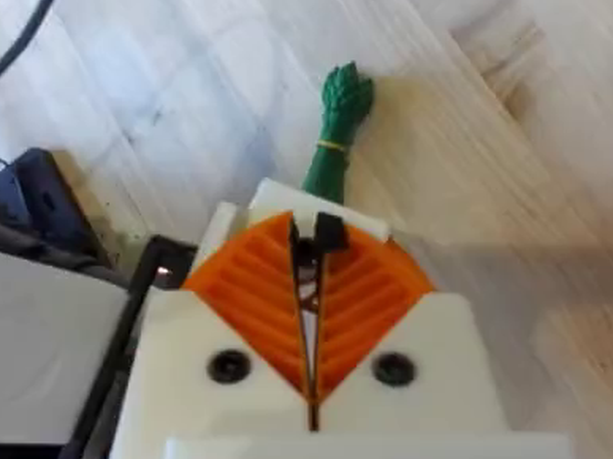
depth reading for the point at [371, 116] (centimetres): 39.7
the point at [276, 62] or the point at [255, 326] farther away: point at [276, 62]
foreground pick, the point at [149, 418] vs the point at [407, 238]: point at [149, 418]
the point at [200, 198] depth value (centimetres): 42.0
